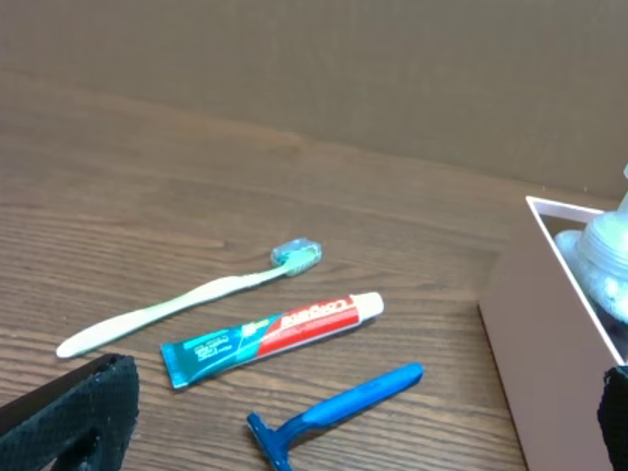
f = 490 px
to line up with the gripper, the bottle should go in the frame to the left.
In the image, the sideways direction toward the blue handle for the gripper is right.
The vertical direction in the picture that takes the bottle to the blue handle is down.
